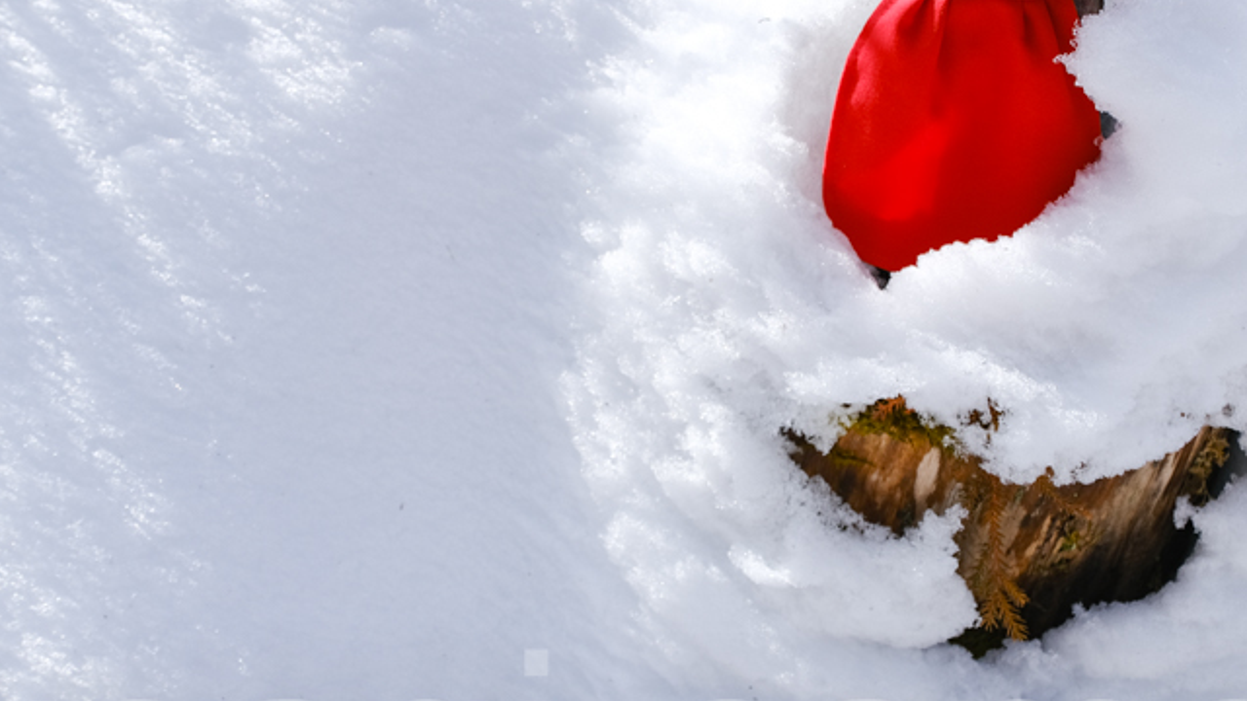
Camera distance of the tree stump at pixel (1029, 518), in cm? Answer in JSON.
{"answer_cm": 94.9}
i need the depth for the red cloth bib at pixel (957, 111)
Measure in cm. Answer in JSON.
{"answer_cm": 87.0}
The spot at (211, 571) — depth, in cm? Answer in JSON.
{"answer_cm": 93.2}
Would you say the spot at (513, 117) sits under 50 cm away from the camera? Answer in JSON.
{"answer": false}
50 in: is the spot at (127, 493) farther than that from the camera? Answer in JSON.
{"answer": false}
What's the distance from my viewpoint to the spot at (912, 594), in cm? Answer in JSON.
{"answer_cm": 95.2}
